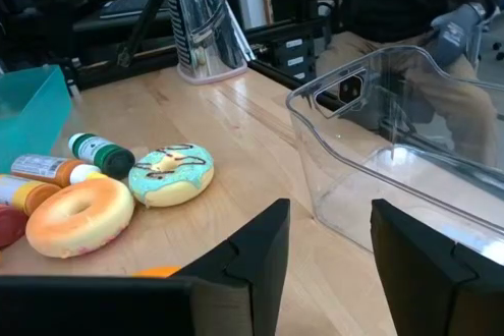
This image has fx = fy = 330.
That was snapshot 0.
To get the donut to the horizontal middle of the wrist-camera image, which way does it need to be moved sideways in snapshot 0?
Right.
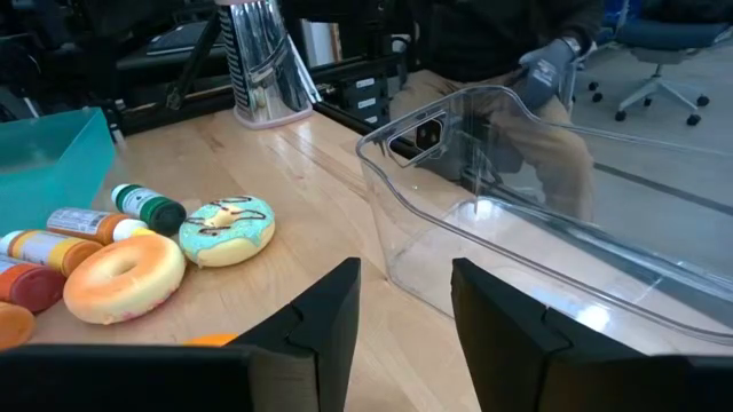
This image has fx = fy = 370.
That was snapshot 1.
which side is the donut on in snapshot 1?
Left.
